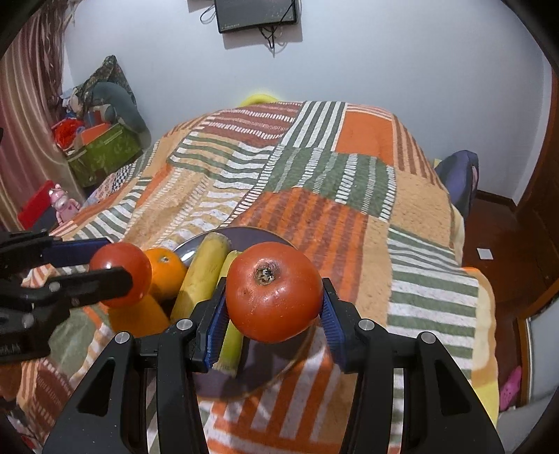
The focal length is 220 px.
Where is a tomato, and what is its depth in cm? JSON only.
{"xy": [274, 289], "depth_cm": 8.6}
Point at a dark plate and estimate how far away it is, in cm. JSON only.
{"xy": [262, 361], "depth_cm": 15.2}
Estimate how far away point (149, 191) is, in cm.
33.1
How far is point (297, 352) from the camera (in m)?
0.147
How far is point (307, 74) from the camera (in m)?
0.885
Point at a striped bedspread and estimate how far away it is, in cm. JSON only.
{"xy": [338, 178], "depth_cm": 29.3}
